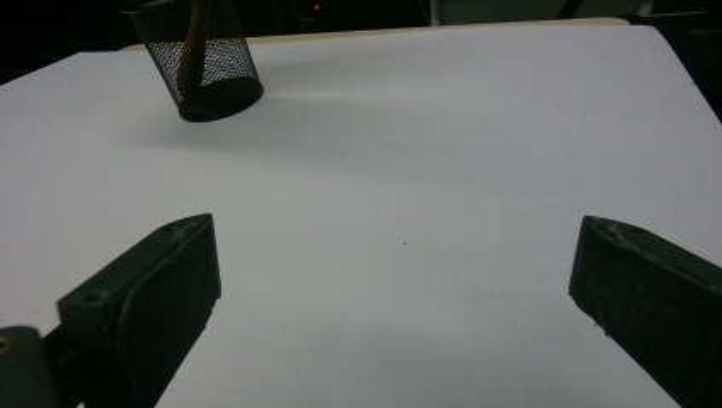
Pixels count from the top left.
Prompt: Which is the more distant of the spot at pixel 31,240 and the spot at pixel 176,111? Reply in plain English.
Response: the spot at pixel 176,111

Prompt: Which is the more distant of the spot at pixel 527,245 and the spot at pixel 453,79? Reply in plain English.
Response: the spot at pixel 453,79

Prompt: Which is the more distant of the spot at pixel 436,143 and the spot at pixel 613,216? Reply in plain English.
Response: the spot at pixel 436,143

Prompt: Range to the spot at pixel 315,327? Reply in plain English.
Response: The spot at pixel 315,327 sits about 155 mm away.

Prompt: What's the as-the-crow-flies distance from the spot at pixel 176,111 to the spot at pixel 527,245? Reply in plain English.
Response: Around 337 mm.

